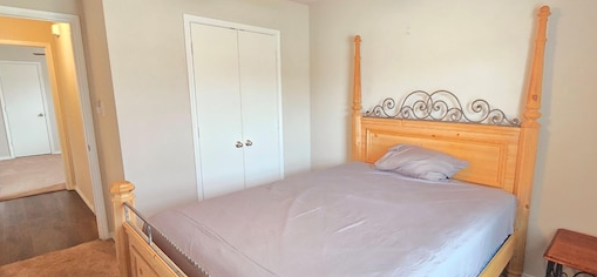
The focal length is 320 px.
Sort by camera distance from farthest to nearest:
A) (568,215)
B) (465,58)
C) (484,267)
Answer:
(465,58) > (568,215) > (484,267)

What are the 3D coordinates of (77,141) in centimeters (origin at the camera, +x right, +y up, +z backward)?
(-266, -4, -416)

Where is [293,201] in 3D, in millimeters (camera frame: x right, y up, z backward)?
(-22, -404, -2053)

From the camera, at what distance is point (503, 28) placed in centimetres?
225

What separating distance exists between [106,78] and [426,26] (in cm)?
266

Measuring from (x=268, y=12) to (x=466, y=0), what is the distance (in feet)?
6.31

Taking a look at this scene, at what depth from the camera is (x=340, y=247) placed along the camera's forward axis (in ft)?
4.76

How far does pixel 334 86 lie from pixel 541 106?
2.00 meters

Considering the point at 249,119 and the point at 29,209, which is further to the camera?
the point at 29,209

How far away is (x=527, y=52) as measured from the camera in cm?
215

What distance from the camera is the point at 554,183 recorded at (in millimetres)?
2099

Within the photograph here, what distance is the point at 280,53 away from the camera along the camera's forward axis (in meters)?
3.61

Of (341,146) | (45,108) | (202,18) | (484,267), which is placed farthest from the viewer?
(45,108)

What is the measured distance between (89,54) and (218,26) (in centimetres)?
113

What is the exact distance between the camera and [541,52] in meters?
1.99

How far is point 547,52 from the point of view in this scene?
2.06 meters

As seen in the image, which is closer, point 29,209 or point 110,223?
point 110,223

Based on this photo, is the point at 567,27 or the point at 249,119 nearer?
the point at 567,27

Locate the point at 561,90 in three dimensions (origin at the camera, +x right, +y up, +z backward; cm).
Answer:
(178, 32, -202)

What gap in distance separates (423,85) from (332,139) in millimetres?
1285

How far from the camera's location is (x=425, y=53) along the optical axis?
272 cm

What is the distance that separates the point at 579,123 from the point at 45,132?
31.3 ft

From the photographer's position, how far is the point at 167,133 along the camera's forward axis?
2.89 m
